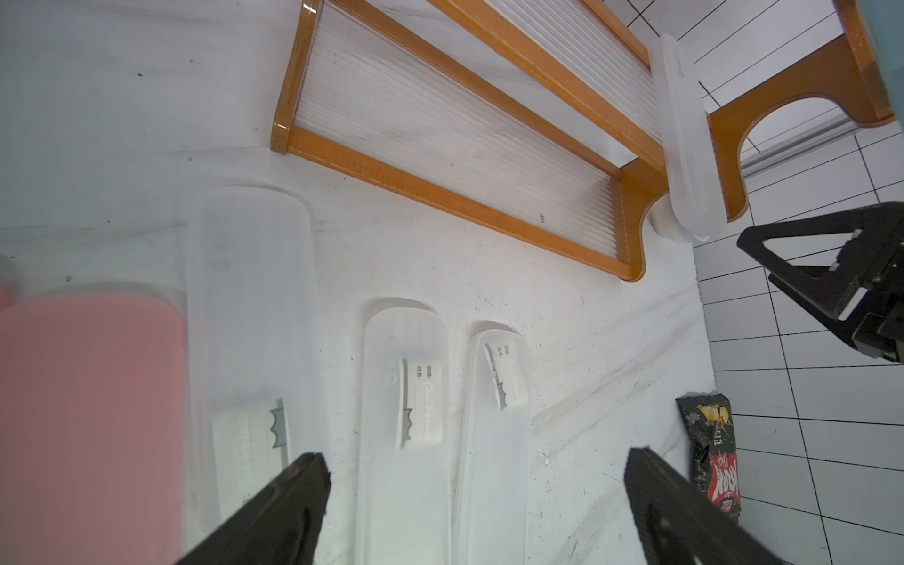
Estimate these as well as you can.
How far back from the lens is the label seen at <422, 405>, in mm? 283
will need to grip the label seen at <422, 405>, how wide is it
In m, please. 0.04
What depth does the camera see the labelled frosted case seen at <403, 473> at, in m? 0.26
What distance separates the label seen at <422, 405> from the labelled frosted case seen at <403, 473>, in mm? 52
